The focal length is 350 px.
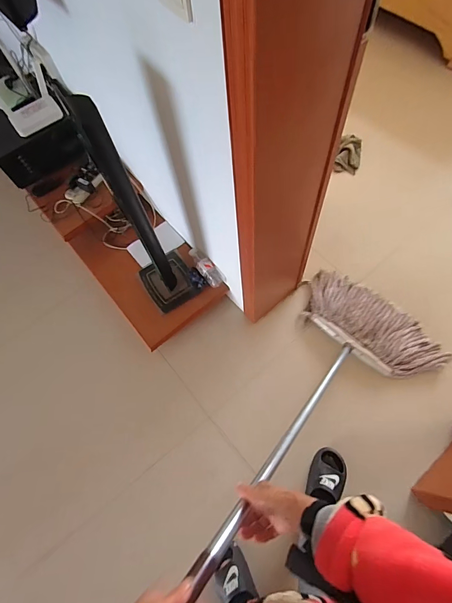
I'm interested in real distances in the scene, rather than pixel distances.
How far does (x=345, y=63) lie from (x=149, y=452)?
1.476 metres

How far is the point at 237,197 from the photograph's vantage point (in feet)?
2.601

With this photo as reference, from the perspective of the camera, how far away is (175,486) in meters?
1.423

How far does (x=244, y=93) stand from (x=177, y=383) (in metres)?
1.201

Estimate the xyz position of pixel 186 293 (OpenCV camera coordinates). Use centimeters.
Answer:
(-17.2, -3.3, 151.6)

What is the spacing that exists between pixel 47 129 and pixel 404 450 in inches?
80.48

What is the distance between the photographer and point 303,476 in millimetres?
1347

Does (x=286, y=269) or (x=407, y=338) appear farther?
(x=407, y=338)

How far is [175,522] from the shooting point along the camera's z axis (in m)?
1.374

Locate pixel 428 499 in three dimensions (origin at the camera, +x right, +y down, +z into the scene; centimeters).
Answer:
(69.2, 67.4, 118.5)

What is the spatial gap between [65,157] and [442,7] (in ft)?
7.406

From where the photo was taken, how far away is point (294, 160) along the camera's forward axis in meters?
0.757

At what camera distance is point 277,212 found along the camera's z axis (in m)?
0.894

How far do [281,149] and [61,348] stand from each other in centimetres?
138.9

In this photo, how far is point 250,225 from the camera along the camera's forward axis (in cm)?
85.2

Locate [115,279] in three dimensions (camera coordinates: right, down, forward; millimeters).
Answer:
(-505, -101, 1595)

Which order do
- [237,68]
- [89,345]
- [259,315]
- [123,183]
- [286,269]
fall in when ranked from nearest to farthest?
[237,68] < [123,183] < [286,269] < [259,315] < [89,345]

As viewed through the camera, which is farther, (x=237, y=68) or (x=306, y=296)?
(x=306, y=296)

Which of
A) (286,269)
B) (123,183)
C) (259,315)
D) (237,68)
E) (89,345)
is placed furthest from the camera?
(89,345)

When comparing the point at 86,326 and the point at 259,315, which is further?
the point at 86,326

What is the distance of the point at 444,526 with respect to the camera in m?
1.255

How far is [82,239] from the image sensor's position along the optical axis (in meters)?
1.575

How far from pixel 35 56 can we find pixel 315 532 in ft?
6.159
